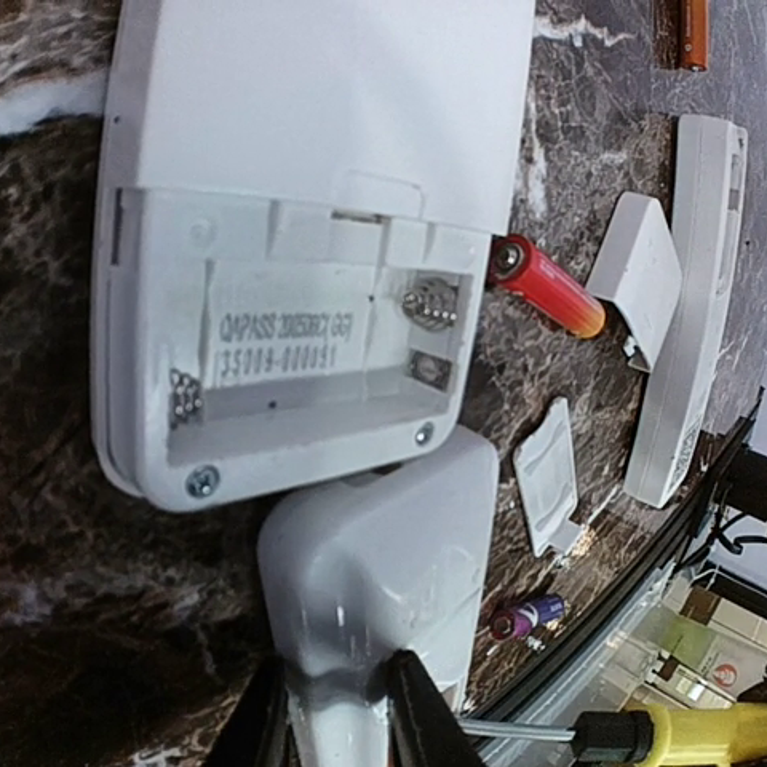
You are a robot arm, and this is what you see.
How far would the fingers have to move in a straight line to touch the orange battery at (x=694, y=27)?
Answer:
roughly 0.213 metres
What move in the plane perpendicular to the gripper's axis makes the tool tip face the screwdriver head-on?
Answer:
0.077 metres to the right and 0.030 metres down, then it's aligned.
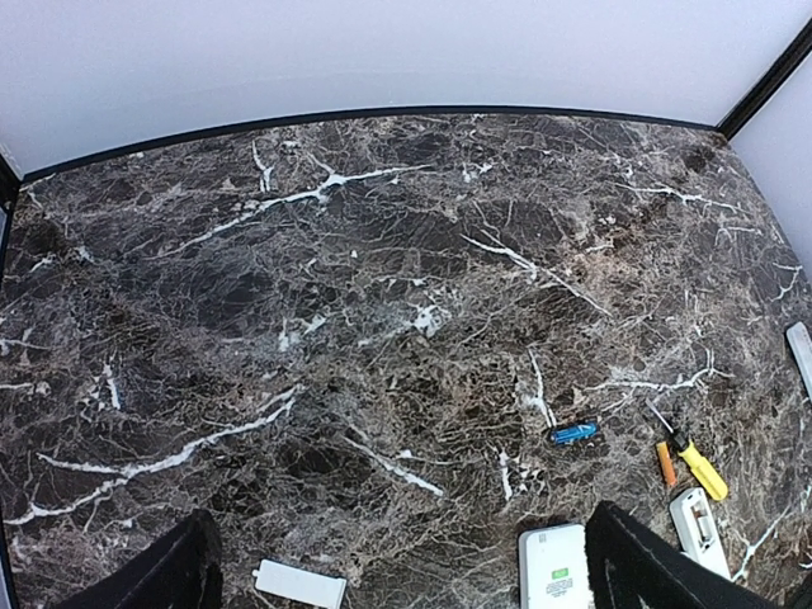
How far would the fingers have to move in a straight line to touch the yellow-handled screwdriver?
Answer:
roughly 0.390 metres
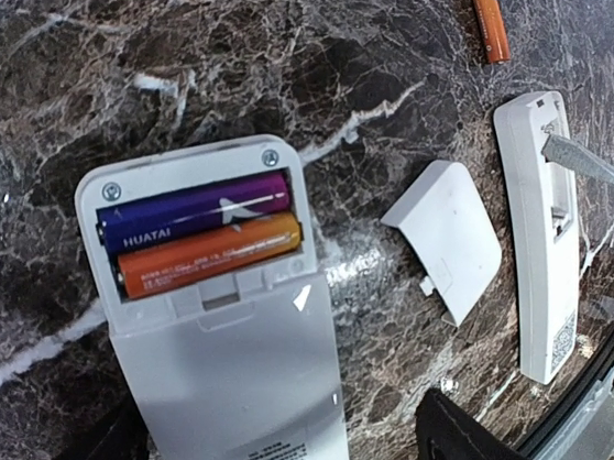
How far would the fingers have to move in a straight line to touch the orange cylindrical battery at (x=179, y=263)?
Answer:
roughly 0.051 metres
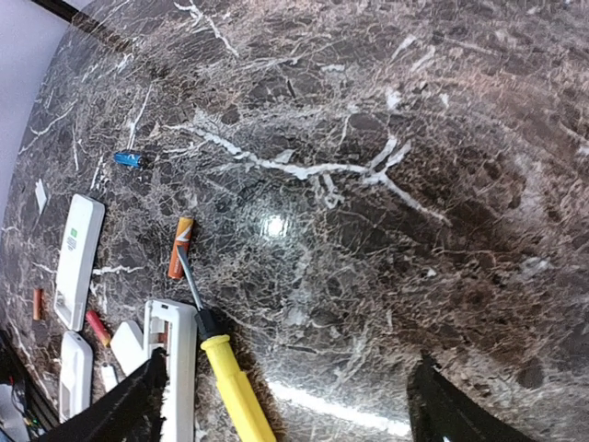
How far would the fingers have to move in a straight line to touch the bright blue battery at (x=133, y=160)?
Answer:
roughly 0.230 metres
